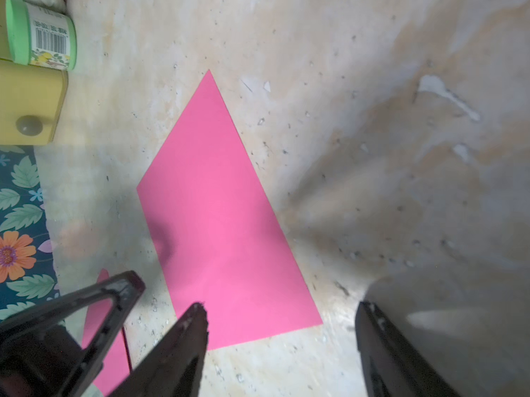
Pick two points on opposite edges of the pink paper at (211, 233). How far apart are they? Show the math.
Real size ≈ 14.3 cm
Opposite edges: (168, 135), (258, 339)
Apparent size = √((258 - 168)² + (339 - 135)²) = 223 px
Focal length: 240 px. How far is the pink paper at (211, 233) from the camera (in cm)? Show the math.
Depth = focal length × real size / apparent size = 240 × 14.3 / 223 = 15.4 cm
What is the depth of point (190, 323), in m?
0.09
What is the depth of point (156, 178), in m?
0.20
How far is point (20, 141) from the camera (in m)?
0.41
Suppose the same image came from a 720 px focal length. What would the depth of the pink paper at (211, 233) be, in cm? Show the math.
Depth = focal length × real size / apparent size = 720 × 14.3 / 223 = 46.2 cm
